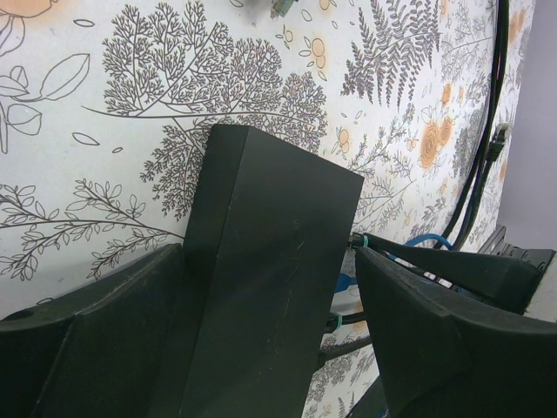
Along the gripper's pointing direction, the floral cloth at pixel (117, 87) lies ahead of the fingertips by 2.9 centimetres.
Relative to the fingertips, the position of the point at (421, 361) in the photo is lower.
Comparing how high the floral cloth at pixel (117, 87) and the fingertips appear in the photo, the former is higher.
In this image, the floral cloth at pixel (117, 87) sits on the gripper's left.
